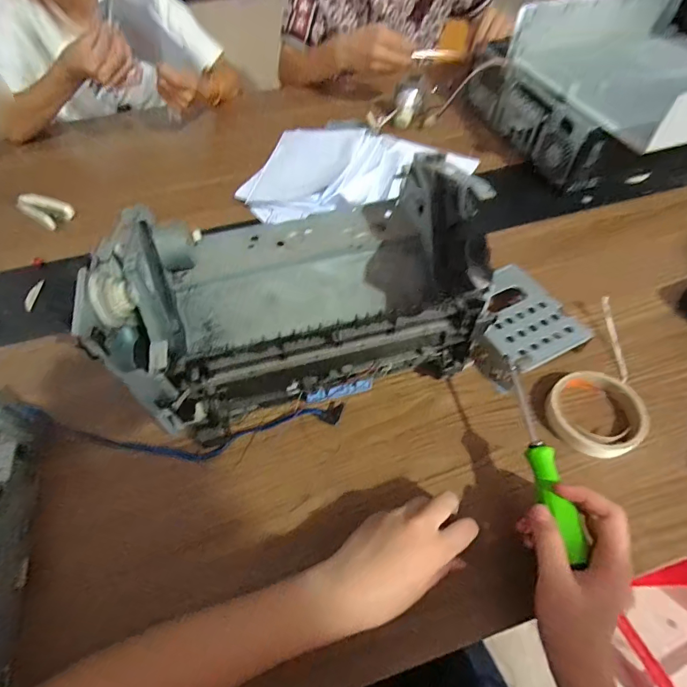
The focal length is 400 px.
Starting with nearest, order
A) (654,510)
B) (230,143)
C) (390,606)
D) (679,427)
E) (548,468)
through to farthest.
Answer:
(390,606)
(548,468)
(654,510)
(679,427)
(230,143)

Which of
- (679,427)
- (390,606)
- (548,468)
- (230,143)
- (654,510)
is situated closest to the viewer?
(390,606)

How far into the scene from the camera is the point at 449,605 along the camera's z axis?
32.9 centimetres

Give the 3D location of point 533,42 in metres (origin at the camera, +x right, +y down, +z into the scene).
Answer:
(0.329, -0.522, 0.688)

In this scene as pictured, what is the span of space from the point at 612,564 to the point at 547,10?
816mm

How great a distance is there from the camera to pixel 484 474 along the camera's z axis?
1.264 ft

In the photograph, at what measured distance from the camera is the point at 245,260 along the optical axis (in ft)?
1.458

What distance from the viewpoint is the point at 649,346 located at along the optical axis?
1.580ft

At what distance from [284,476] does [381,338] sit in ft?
0.555

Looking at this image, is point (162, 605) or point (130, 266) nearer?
point (130, 266)

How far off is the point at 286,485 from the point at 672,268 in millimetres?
568

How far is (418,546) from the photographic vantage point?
0.293 meters

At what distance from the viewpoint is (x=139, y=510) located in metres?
0.372

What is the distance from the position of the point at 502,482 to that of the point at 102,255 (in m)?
0.397

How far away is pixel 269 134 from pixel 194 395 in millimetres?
678

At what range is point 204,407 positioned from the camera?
0.361 meters

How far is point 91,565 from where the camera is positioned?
0.348 meters

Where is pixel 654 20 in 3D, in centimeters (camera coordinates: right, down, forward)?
(56.6, -58.9, 72.3)

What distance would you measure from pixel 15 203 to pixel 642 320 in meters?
0.908

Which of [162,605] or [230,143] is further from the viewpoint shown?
[230,143]

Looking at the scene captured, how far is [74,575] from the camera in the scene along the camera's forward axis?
34.2cm

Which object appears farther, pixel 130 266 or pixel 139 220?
pixel 139 220

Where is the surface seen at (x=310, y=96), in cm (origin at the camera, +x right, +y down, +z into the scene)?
(-7.4, -54.4, 87.3)
